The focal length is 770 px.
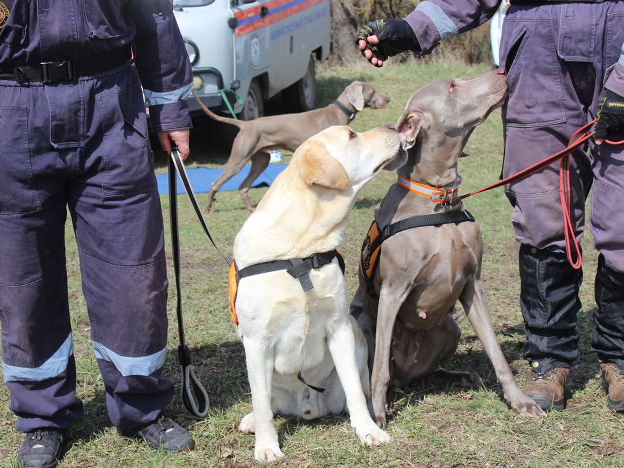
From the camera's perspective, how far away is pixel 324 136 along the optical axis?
3002 millimetres

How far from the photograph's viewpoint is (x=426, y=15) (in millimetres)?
3272

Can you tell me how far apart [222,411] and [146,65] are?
1.50 meters

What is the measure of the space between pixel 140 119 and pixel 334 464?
1477mm

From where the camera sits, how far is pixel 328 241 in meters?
2.93

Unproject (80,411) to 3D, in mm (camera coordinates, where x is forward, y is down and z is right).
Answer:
(3095, 714, -932)

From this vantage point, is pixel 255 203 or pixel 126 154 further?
pixel 255 203

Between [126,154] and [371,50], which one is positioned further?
[371,50]

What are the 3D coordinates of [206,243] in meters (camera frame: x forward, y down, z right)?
(6.37, 0.08, -0.87)

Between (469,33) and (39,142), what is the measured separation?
13839 mm

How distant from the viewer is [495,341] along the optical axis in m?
3.18

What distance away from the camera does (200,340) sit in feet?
13.8

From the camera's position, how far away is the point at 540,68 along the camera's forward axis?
9.73ft

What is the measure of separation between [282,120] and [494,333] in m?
4.92

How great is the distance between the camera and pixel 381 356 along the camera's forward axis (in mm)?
3085

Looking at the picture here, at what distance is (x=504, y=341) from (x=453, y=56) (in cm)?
1188

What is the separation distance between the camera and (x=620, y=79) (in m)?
2.73

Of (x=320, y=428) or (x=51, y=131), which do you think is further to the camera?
(x=320, y=428)

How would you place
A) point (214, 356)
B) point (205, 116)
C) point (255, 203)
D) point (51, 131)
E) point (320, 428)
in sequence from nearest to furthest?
point (51, 131)
point (320, 428)
point (214, 356)
point (255, 203)
point (205, 116)

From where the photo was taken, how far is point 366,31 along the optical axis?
3.28 meters

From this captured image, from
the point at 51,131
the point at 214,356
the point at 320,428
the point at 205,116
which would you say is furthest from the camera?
the point at 205,116

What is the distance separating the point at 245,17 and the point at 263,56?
0.68 metres

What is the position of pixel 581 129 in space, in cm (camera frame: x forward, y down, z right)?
(298, -41, 105)
